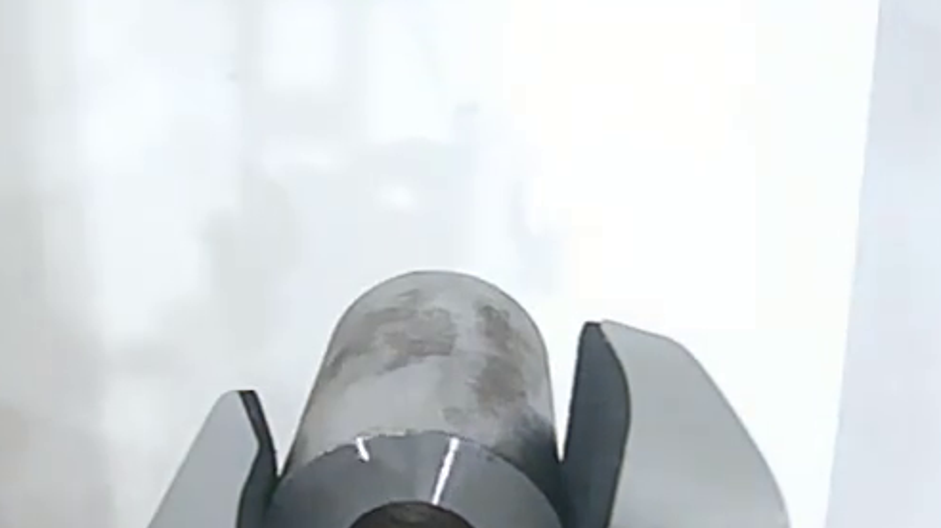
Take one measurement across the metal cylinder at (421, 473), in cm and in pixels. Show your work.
Physical size ~ 3.3 cm
Opposite edges: (275, 488), (557, 460)
Size in the image = sqrt((557 - 275)**2 + (488 - 460)**2) = 283 px
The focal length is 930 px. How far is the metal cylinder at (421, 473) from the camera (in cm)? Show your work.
Depth = focal length * physical size / size in the image = 930 * 3.3 / 283 = 10.8 cm
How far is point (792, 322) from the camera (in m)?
0.258
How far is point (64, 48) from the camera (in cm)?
23.7
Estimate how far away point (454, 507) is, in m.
0.108
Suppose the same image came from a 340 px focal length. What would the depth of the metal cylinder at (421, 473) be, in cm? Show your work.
Depth = focal length * physical size / size in the image = 340 * 3.3 / 283 = 4.0 cm
